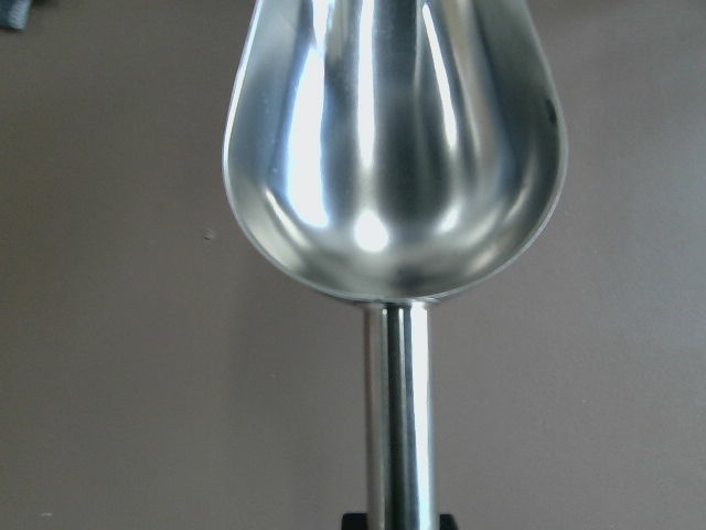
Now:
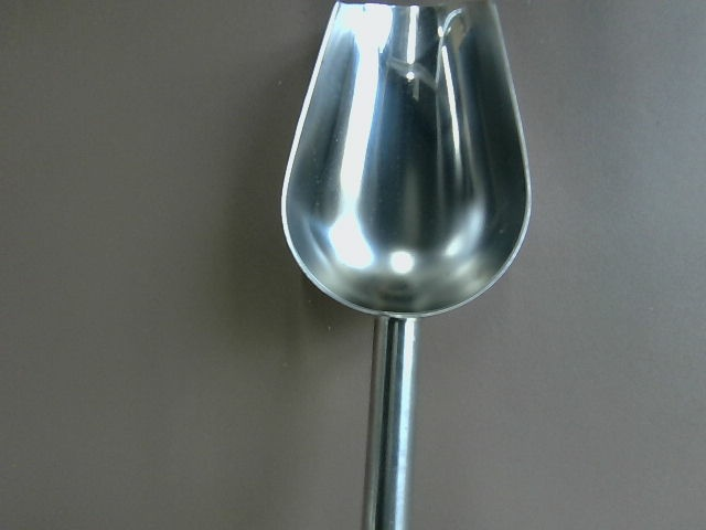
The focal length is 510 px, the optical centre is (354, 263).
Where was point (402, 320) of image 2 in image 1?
moved
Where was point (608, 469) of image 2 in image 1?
out of view
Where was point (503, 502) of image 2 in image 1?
out of view
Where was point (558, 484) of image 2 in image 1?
out of view
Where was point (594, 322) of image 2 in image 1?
out of view
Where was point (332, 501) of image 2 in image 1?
out of view
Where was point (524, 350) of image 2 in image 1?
out of view
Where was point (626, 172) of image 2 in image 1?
out of view
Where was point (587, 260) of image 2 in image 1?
out of view
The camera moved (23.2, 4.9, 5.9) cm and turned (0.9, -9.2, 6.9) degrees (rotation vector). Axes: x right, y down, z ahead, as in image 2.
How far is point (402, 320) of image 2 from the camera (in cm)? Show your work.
In image 1: it moved, so can't triangulate
Depth: about 20.0 cm
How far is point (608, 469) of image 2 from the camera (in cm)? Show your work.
In image 1: out of view, so can't triangulate
Depth: about 22.4 cm
